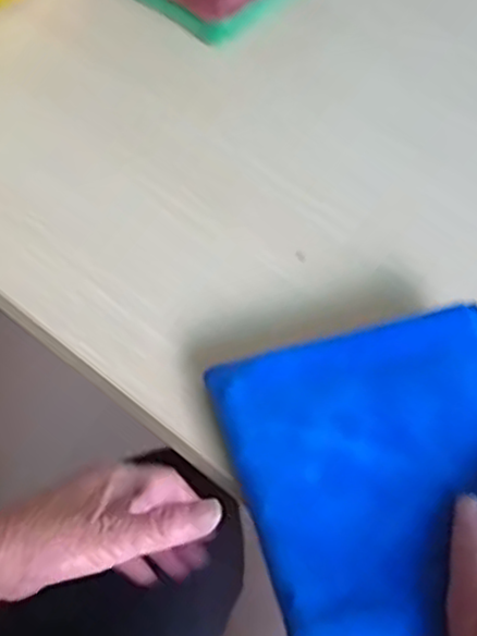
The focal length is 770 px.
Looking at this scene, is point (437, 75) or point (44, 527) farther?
point (437, 75)

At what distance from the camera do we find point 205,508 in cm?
38.7

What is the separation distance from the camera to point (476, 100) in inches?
28.83

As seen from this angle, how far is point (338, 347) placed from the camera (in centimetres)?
46.3

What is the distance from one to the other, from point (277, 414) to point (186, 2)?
1.190ft

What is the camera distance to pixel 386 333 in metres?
0.470

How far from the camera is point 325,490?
41.7 cm

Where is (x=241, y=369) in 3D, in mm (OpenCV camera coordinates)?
(0, 30, 453)

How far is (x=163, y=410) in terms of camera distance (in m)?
0.459

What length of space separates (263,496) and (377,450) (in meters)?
0.067

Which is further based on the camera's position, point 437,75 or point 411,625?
point 437,75

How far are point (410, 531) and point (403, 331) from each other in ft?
0.389

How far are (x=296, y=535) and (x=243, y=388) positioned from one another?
86mm

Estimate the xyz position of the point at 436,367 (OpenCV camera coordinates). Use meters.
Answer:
(0.110, 0.028, 0.461)

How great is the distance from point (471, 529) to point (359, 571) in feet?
0.195

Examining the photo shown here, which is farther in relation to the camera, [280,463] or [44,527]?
[280,463]

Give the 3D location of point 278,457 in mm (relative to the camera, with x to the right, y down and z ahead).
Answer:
(20, 75, 424)

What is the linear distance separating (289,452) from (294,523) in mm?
38

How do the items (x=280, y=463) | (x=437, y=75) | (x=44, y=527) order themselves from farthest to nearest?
(x=437, y=75) → (x=280, y=463) → (x=44, y=527)

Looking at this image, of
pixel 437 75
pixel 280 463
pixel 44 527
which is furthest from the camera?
pixel 437 75

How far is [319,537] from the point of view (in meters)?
0.405

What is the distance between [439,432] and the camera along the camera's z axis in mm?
440

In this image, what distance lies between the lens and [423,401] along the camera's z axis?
0.449m
